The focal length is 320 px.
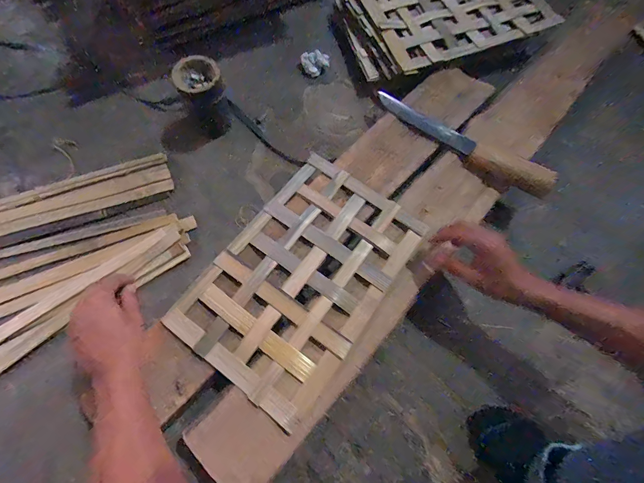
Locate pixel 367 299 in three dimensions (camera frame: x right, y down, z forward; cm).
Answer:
(6.7, 8.5, 46.7)

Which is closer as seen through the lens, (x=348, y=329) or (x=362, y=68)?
(x=348, y=329)

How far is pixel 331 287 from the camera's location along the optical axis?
0.47 meters

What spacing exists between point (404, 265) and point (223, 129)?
0.41 m

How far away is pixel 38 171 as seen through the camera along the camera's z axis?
578mm

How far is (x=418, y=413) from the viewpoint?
481 millimetres

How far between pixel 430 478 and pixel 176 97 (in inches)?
29.62

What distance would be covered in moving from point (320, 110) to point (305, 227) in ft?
0.96

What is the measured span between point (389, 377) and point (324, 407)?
0.13 metres

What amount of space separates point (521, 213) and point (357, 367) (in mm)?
374

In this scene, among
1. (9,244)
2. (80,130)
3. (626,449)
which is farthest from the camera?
(80,130)

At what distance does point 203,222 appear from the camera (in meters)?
0.56

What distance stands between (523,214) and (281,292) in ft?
1.38

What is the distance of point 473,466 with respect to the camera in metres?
0.45

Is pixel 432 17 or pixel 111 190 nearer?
pixel 111 190

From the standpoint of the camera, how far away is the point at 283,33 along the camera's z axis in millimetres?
644

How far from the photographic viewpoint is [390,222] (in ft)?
1.68

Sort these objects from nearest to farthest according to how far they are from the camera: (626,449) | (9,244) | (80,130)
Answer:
(626,449), (9,244), (80,130)

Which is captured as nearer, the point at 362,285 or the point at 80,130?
the point at 362,285

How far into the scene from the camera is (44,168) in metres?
0.58

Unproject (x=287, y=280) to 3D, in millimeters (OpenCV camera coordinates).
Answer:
(-52, 57, 473)

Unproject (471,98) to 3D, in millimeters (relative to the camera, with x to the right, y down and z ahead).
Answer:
(296, -283, 632)

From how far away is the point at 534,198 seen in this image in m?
0.51
